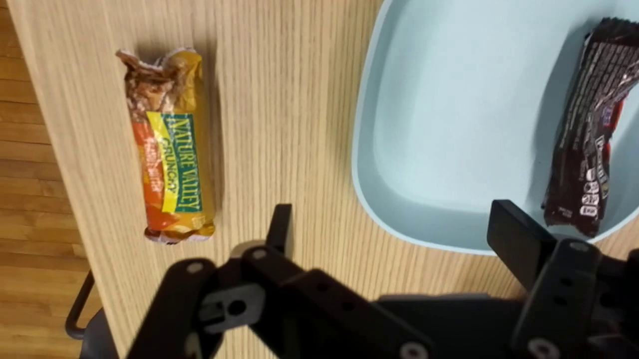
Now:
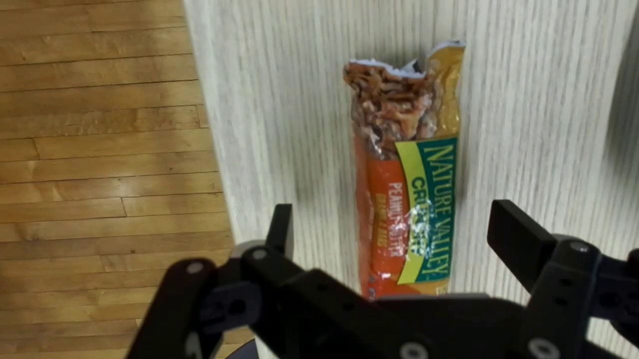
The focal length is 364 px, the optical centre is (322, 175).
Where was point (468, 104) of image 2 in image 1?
[224, 92]
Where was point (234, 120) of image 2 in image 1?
[50, 77]
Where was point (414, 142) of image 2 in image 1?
[159, 113]
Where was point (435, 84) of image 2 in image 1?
[179, 75]
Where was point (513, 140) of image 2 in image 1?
[260, 123]
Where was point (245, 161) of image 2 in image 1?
[61, 109]
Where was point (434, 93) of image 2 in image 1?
[176, 81]
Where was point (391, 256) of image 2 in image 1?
[152, 191]
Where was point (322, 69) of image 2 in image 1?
[113, 49]
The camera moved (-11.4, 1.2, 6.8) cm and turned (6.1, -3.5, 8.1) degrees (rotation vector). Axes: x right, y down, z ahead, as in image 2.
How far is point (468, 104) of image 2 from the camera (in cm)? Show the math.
Same point in image 1: (224, 92)
Lens distortion: small
With the camera's turn undone = (224, 92) rotated by (-6.1, 3.5, -8.1) degrees = (241, 145)
Parallax in x = 241 - 468 = -227 px
Pixels from centre = 241 - 322 = -81 px
Depth = (focal length * move right - pixels from centre * move ahead) / parallax = (364 * (-11.4) - (-81) * 6.8) / (-227) = (-4149.6 - (-550.8)) / (-227) = -3598.8 / (-227) = 15.9 cm
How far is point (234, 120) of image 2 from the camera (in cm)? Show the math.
Same point in image 1: (50, 77)
Lens distortion: small
With the camera's turn undone = (50, 77) rotated by (-6.1, 3.5, -8.1) degrees = (80, 156)
Parallax in x = 80 - 234 = -154 px
Pixels from centre = 80 - 322 = -242 px
Depth = (focal length * move right - pixels from centre * move ahead) / parallax = (364 * (-11.4) - (-242) * 6.8) / (-154) = (-4149.6 - (-1645.6)) / (-154) = -2504 / (-154) = 16.3 cm
